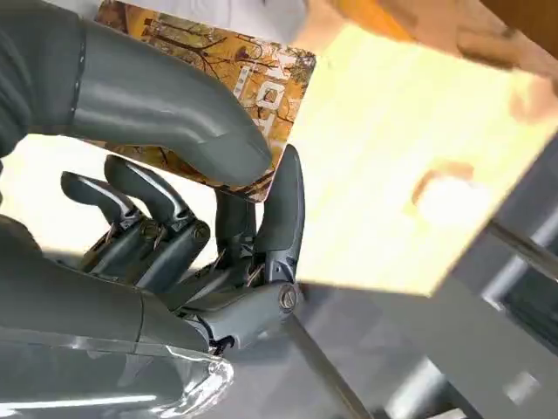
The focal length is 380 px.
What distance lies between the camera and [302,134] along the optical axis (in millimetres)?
252

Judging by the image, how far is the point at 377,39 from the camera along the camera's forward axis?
0.243 m

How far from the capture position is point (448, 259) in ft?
1.613

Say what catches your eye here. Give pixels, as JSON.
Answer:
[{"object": "card", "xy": [276, 73]}]

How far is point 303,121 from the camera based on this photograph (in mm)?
247

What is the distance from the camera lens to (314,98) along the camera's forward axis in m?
0.241
